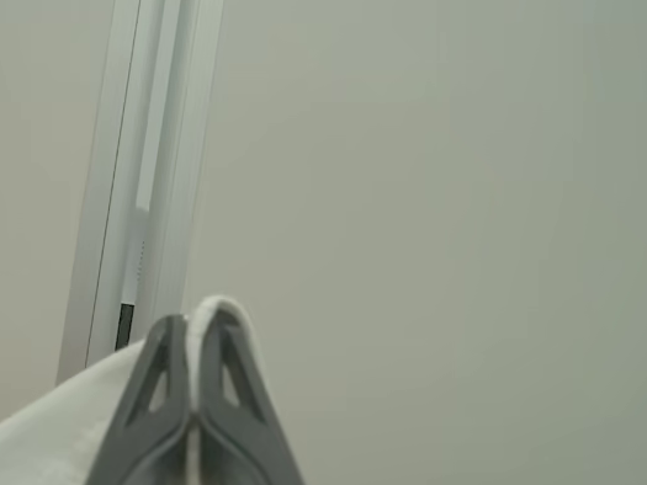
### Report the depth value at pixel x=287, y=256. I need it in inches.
16.1 in.

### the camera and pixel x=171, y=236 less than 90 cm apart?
Yep.

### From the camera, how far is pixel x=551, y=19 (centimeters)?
44.4 cm.

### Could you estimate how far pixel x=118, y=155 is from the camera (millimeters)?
402 mm.

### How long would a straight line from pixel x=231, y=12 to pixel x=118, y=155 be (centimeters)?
12.4 cm.

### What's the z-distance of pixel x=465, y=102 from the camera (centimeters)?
43.2 cm.

